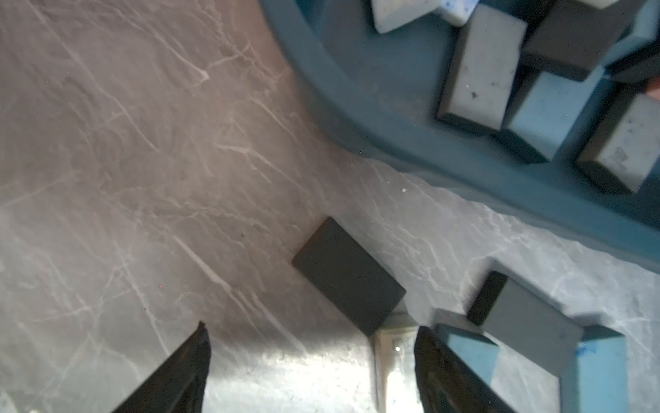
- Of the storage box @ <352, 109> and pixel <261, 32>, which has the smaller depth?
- The storage box @ <352, 109> is closer.
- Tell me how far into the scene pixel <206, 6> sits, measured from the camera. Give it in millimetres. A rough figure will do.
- Estimated at 101 mm.
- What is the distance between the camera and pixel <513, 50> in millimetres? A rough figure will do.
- Depth: 107 mm.
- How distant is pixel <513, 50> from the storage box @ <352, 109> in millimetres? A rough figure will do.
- Approximately 105 mm.
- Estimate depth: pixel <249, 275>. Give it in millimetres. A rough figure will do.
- Pixel <249, 275> sits about 109 mm away.
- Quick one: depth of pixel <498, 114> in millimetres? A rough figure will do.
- It's about 108 mm away.
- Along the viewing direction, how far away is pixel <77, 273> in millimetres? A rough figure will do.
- About 98 mm.
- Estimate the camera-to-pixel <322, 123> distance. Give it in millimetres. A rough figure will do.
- Roughly 106 mm from the viewpoint.
